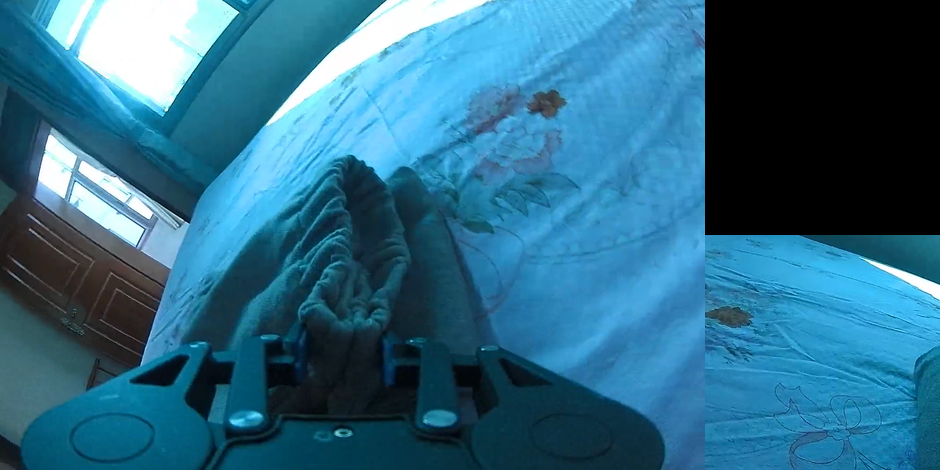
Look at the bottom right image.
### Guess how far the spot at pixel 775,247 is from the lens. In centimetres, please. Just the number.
89

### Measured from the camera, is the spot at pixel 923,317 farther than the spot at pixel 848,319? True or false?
true

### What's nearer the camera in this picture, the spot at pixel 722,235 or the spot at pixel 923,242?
spot at pixel 722,235

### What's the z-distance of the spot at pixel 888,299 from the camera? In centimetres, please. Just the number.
67

